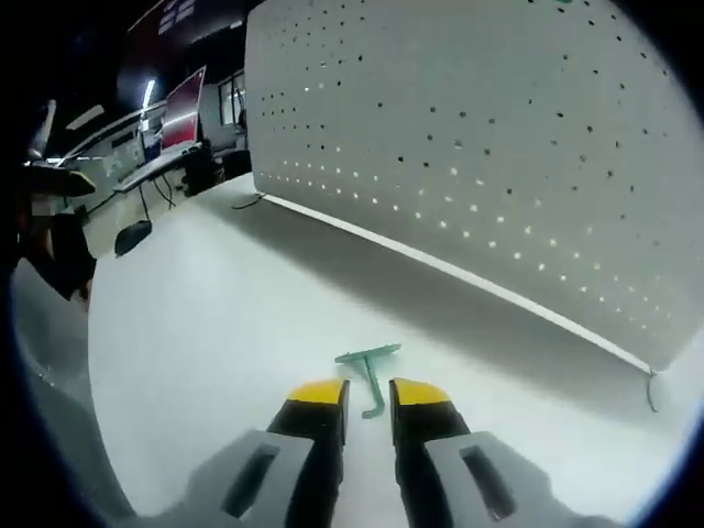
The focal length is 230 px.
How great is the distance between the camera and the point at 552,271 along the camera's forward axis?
15.5 cm

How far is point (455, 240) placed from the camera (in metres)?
0.206

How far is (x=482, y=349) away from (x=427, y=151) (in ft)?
0.556

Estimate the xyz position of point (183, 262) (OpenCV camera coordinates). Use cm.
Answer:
(-23.8, -1.0, 23.4)

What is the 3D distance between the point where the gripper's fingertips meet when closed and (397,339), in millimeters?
42

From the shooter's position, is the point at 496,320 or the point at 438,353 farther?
the point at 496,320

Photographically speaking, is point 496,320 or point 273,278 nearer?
point 496,320

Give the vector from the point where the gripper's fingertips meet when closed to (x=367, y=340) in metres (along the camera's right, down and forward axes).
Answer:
(-0.010, -0.003, 0.039)

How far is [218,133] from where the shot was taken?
284.4 centimetres

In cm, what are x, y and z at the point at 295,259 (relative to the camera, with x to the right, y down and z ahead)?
(-7.5, -1.2, 24.1)

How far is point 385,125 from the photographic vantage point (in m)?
0.184

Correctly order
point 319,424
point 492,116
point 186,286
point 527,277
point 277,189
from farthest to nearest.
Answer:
1. point 277,189
2. point 186,286
3. point 527,277
4. point 492,116
5. point 319,424

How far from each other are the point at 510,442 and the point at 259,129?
466 millimetres

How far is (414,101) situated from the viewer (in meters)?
0.156

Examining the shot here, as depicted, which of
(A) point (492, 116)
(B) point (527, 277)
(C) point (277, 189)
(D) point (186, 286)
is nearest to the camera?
(A) point (492, 116)

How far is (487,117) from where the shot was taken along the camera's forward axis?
13.0 cm

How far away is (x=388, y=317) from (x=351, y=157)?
167mm

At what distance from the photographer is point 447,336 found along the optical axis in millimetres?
170

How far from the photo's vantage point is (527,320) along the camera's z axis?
178mm

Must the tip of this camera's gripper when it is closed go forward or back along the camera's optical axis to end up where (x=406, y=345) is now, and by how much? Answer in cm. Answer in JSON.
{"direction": "forward", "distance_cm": 3.6}

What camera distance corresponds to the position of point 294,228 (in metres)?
0.293

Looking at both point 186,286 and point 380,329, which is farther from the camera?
point 186,286

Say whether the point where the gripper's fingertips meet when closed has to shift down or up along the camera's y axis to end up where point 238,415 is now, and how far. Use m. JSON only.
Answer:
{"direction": "down", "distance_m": 0.039}

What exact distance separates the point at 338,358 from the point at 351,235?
0.165 meters

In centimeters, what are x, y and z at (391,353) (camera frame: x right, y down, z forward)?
(1.8, 6.0, 15.8)

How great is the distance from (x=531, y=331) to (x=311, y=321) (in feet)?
0.640
